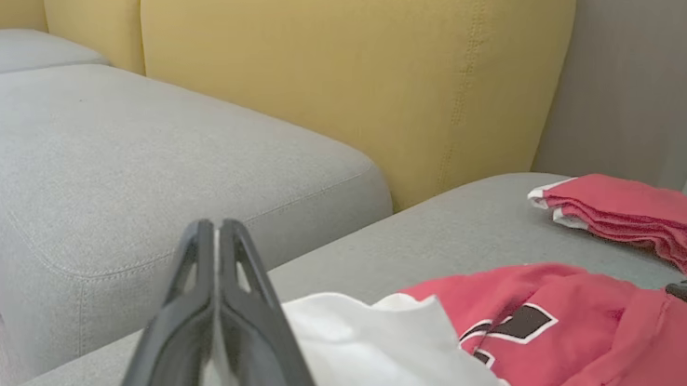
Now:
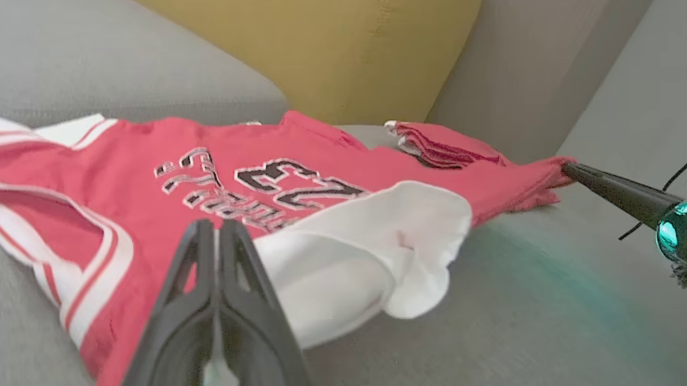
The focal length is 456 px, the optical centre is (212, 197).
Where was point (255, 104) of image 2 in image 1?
[346, 184]
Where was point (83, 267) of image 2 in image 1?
out of view
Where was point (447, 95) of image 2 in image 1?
[558, 109]
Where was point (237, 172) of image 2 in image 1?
hidden
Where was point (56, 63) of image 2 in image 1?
[127, 205]
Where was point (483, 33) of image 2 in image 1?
[586, 31]
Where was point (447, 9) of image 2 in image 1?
[542, 21]
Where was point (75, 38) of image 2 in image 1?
[139, 164]
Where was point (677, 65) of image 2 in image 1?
out of view
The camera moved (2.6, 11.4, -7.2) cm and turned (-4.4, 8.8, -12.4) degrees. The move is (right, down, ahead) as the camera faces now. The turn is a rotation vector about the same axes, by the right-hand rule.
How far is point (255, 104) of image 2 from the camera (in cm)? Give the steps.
Same point in image 1: (346, 184)
Lens distortion: small
Without the rotation = (346, 184) rotated by (4.4, -8.8, 12.4) degrees = (277, 171)
Parallax in y = 171 - 104 = 67 px
Pixels from centre = 171 - 197 = -26 px
Depth = (focal length * move down - pixels from centre * move ahead) / parallax = (456 * 11.4 - (-26) * (-7.2)) / 67 = (5198.4 - 187.2) / 67 = 5011.2 / 67 = 74.8 cm
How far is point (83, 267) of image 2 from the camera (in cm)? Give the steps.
Same point in image 1: out of view, so can't triangulate
Depth: about 23.1 cm
